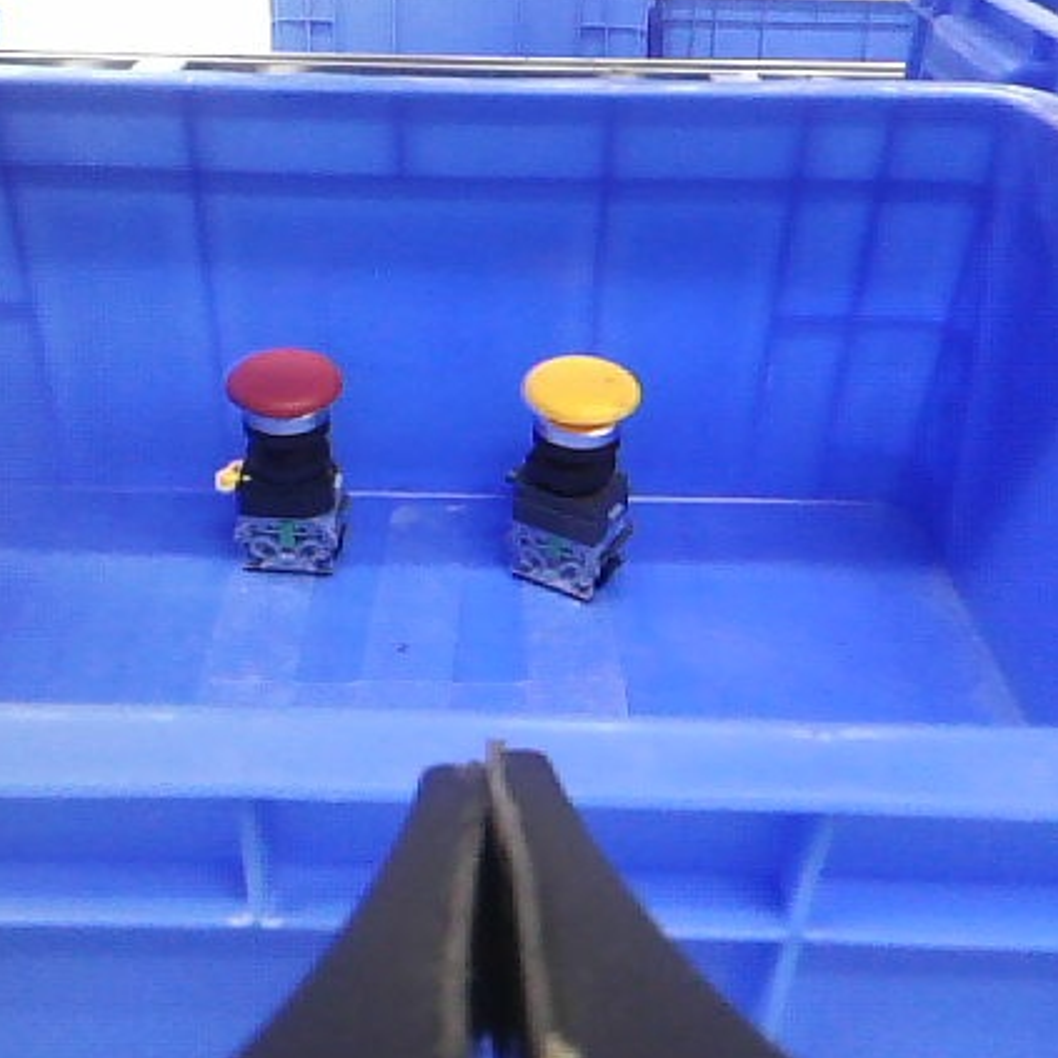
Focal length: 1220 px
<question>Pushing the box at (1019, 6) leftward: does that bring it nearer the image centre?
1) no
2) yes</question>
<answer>2)</answer>
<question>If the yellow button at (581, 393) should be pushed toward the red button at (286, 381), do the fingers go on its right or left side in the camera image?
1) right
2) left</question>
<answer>1)</answer>
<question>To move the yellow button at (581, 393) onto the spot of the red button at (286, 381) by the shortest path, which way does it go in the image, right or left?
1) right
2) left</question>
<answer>2)</answer>
